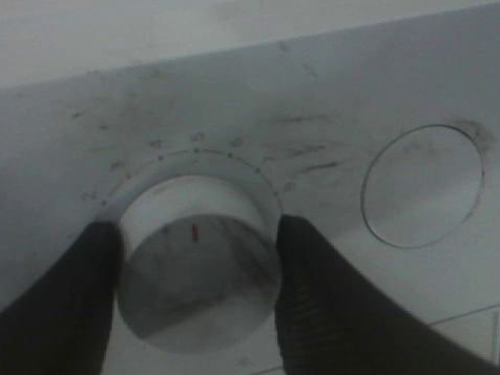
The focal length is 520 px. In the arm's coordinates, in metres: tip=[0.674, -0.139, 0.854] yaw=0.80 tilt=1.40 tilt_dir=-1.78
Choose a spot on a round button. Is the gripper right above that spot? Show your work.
Round button: at (423, 186)
Spot straight below the gripper: (192, 257)
Error right in the image ≈ -0.009 m, ignoring height (the point only appears right of the landing spot because of the viewpoint)
Error up in the image ≈ -0.004 m
Image right, in the arm's axes = (cos(yaw), sin(yaw)) = (cos(0.80), sin(0.80)) = (0.697, 0.717)
Image up, in the arm's axes = (-sin(yaw), cos(yaw)) = (-0.717, 0.697)
Move = error right · image right + error up · image up = -0.009 · (0.697, 0.717) + (-0.004) · (-0.717, 0.697) = (-0.003, -0.009) m
New position = tip + move = (0.674, -0.139) + (-0.003, -0.009) = (0.671, -0.148) m
Length of the move = √((-0.003)² + (-0.009)²) = 0.009 m
Lined up (within 0.02 m)? 0.009 < 0.02, so yes
